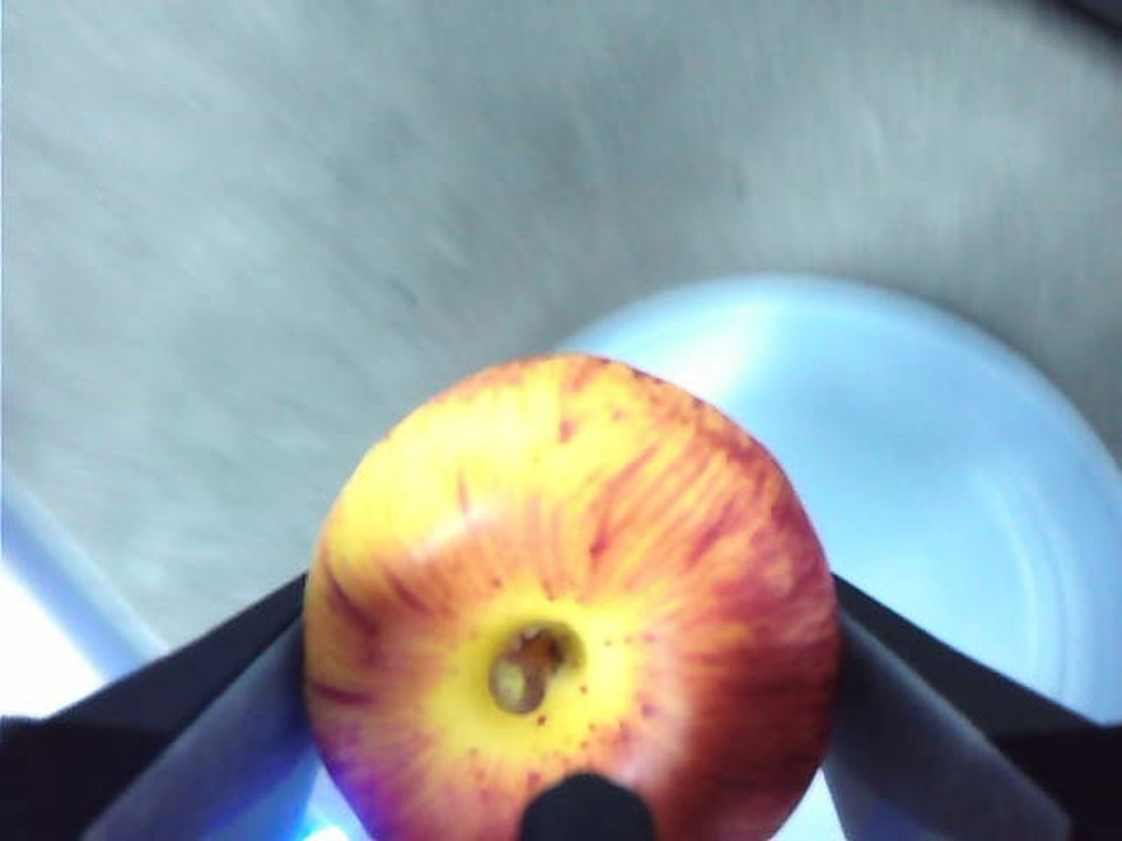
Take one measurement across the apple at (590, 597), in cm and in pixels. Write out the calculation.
Physical span ≈ 7.2 cm
Edge pixels: (305, 597), (833, 597)
Span in the image = 833 - 305 = 528 px
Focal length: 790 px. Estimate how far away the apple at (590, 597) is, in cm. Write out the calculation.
Distance from the camera = focal length × physical span / span in the image = 790 × 7.2 / 528 = 10.8 cm
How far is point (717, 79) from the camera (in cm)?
27.5
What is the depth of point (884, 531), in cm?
24.8
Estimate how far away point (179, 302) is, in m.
0.299
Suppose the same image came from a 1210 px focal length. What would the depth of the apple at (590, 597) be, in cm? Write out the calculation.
Distance from the camera = focal length × physical span / span in the image = 1210 × 7.2 / 528 = 16.5 cm
